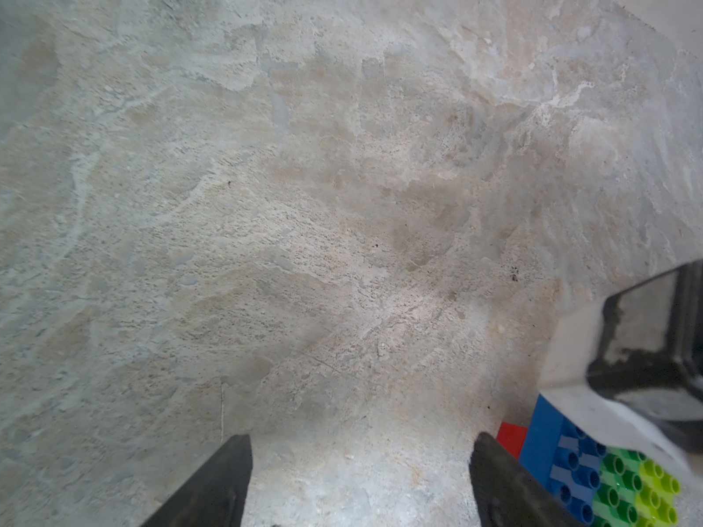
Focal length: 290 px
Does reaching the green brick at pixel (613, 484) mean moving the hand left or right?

I'm going with right.

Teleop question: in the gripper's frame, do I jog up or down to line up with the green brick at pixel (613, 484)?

You'd move down.

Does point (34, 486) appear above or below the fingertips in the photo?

Point (34, 486) appears below the fingertips in the photo.

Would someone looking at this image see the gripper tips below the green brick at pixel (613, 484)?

No.

